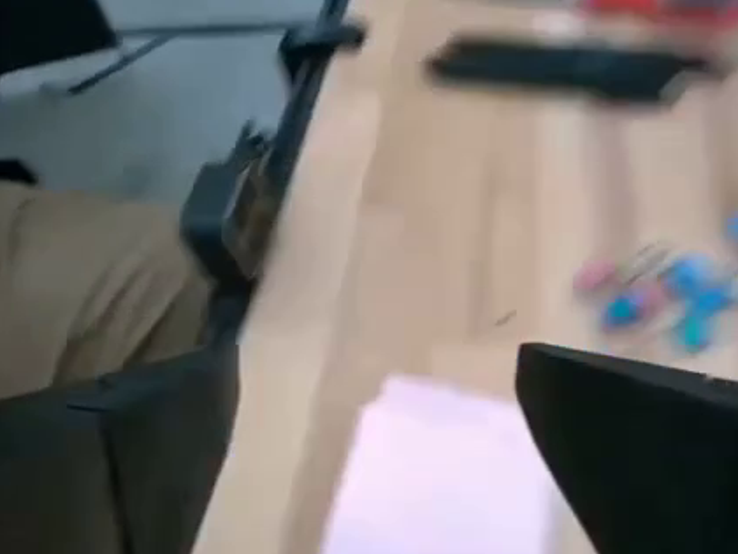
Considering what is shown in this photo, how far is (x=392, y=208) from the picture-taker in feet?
1.01

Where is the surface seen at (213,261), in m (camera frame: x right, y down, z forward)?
(-0.077, -0.008, 0.274)

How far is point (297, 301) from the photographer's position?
0.934ft

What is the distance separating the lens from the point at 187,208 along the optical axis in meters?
0.26

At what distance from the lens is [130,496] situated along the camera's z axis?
2.49 inches

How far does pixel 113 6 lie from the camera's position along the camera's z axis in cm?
208.7

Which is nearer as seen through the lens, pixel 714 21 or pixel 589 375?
pixel 589 375

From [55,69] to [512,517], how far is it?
2.21 meters

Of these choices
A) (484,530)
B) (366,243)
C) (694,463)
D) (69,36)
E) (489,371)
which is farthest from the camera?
(69,36)

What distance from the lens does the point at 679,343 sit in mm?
250

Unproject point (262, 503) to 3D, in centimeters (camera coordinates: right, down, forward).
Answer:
(-4.4, 9.4, 23.4)

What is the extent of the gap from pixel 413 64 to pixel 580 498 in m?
0.33

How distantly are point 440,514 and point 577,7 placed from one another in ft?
1.07

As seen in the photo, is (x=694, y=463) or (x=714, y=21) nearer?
(x=694, y=463)

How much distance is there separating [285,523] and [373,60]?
0.29 m

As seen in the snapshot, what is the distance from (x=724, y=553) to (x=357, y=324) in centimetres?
21.1

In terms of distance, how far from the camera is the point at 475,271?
28.1 cm

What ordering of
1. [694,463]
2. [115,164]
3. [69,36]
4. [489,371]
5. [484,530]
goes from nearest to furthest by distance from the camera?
[694,463]
[484,530]
[489,371]
[115,164]
[69,36]

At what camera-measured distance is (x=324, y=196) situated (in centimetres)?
32.0

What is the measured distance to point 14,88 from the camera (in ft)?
6.19

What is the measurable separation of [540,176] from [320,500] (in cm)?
19.6

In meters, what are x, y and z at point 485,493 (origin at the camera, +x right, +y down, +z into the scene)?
(0.045, 0.084, 0.226)

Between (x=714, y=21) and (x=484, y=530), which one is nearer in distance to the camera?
(x=484, y=530)
